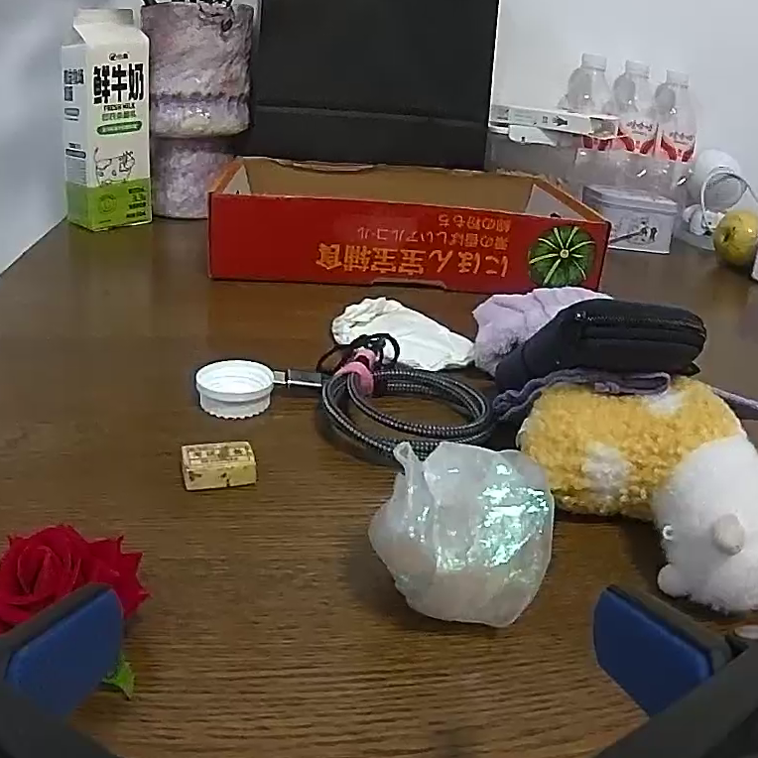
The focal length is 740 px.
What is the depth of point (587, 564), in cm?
28.4
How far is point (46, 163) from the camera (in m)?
0.833
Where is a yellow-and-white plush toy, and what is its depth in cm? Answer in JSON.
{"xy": [673, 459], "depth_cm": 28.4}
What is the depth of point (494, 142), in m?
0.780
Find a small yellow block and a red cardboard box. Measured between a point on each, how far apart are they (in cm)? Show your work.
Small yellow block: at (226, 464), depth ≈ 31.4 cm
Red cardboard box: at (469, 231), depth ≈ 56.8 cm
Offset across the image ≈ 21.7 cm
Depth offset = 56.8 - 31.4 = 25.4 cm
Straight-line distance = √(offset across the image² + depth offset²) = √(21.7² + 25.4²) = 33.4 cm
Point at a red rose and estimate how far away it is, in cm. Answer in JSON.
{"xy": [51, 563], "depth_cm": 21.0}
